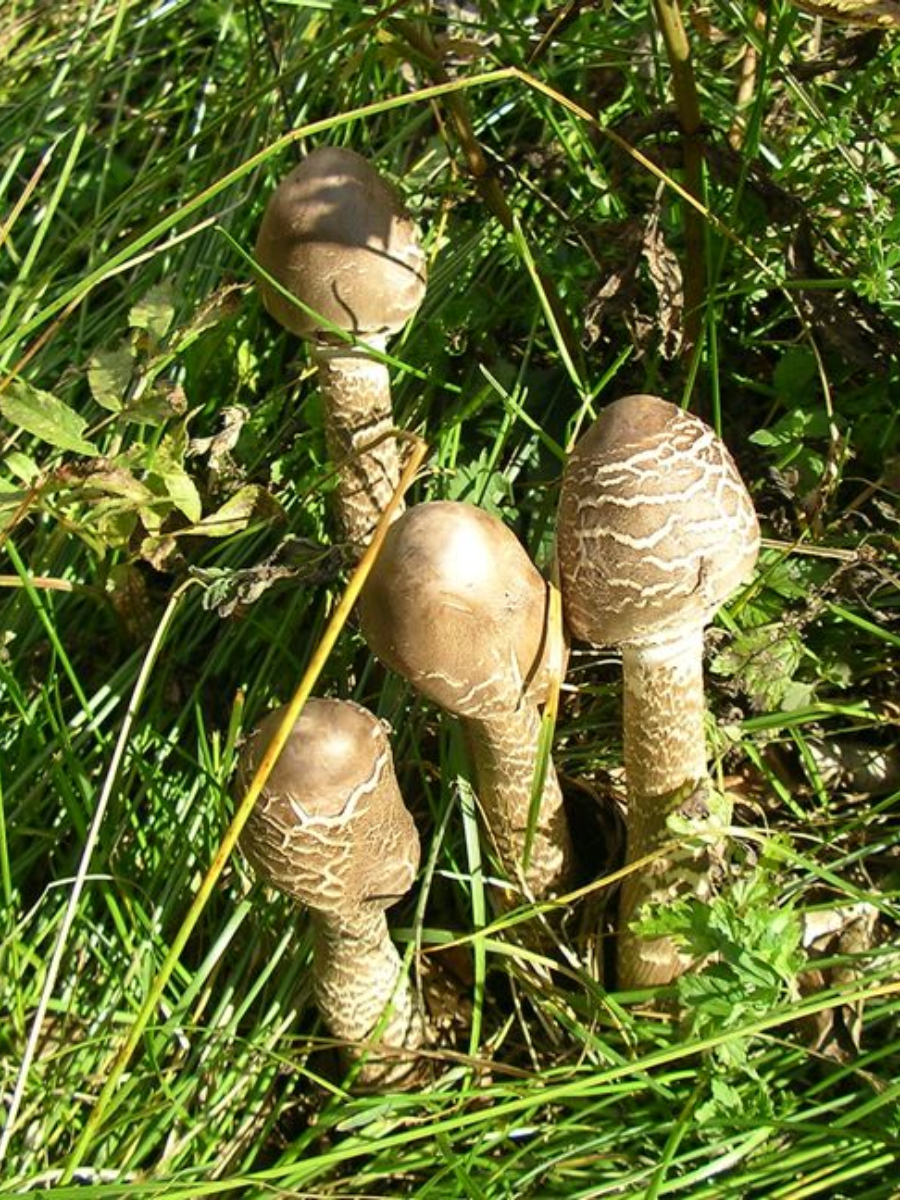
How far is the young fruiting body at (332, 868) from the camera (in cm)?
46.7
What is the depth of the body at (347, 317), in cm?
57.7
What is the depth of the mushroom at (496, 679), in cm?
50.7
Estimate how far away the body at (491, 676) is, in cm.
50.7
